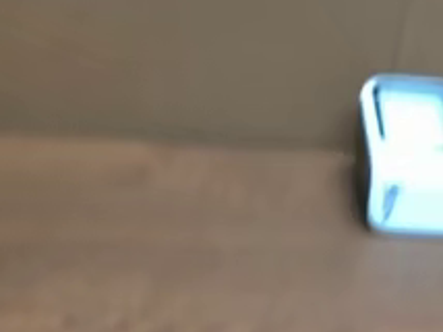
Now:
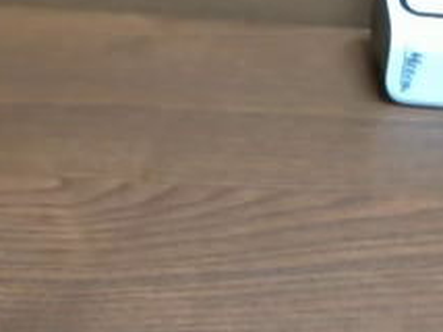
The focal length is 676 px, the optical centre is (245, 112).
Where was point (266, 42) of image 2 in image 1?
[256, 169]
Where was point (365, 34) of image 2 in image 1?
[350, 160]
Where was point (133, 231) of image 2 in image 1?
out of view
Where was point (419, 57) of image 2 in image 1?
[398, 189]
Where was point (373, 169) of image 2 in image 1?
[357, 302]
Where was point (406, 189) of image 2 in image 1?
[388, 323]
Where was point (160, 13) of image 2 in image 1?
[157, 140]
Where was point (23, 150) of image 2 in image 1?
[29, 287]
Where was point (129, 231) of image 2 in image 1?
out of view
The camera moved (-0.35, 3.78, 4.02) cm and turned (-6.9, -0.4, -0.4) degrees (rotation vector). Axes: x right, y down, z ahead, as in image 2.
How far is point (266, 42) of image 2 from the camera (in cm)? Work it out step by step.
Same point in image 1: (256, 169)
Lens distortion: small
Corrected for the turn = (256, 169) rotated by (6.9, 0.4, 0.4) degrees = (261, 88)
Disparity in y = 88 - 42 = 46 px
Pixels from centre = 88 - 112 = -24 px
Depth = (focal length · move down - pixels from centre · move ahead) / disparity = (676 · 3.78 - (-24) · 4.02) / 46 = (2555.28 - (-96.48)) / 46 = 2651.76 / 46 = 57.6 cm
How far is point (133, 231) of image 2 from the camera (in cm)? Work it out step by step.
Same point in image 1: out of view, so can't triangulate
Depth ≈ 36.5 cm
